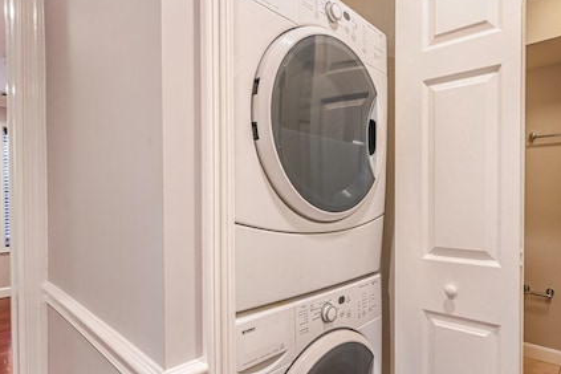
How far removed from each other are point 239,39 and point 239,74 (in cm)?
8

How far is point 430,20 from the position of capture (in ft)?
3.71

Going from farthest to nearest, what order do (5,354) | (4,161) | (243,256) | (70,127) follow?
(4,161) → (5,354) → (70,127) → (243,256)

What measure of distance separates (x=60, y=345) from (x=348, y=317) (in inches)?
38.1

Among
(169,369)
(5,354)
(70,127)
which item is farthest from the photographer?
(5,354)

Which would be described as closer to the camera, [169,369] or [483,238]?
[169,369]

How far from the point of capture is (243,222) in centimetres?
78

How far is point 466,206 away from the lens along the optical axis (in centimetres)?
102

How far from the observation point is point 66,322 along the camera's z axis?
45.5 inches

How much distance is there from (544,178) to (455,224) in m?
1.68

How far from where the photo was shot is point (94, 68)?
0.97 metres

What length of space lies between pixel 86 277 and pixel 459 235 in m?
1.14

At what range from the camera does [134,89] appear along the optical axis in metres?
0.76

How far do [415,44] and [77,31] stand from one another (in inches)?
41.9

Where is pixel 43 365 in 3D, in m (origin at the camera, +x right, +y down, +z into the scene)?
(-0.83, 0.65, 1.33)

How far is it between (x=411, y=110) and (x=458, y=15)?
33 cm

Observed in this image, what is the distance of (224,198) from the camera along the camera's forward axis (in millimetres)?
682

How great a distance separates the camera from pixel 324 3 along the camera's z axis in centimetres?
100

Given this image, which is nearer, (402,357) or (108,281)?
(108,281)

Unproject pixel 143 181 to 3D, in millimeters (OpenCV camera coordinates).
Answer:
(-261, -9, 717)

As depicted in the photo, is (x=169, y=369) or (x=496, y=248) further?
(x=496, y=248)

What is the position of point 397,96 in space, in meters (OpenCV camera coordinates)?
(0.45, -0.34, 1.22)

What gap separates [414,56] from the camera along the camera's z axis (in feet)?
3.82
